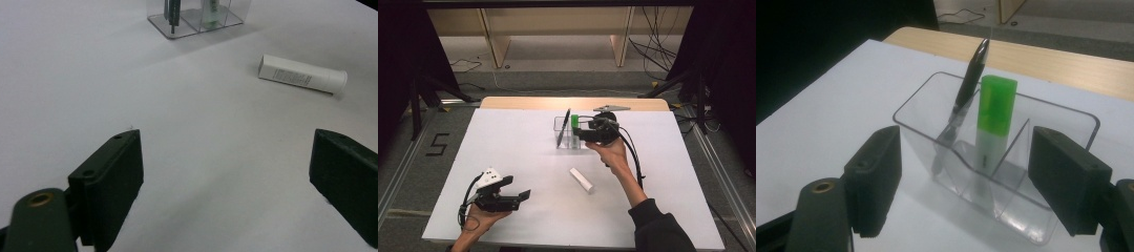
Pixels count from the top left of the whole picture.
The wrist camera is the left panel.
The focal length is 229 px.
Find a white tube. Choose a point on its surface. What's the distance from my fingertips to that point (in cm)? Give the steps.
Where the fingertips would meet: at (228, 141), depth ≈ 11.4 cm
White tube: at (301, 73), depth ≈ 23.7 cm
Ahead = object depth - fingertip depth = 23.7 - 11.4 = 12.3 cm
Right of the fingertips ≈ 8.7 cm
Down from the fingertips ≈ -6.2 cm
Total distance = sqrt(ahead^2 + right^2 + down^2) = sqrt(12.3^2 + 8.7^2 + (-6.2)^2) = 16.3 cm
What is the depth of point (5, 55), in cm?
20.3
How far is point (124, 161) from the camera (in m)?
0.080
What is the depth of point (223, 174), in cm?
16.7
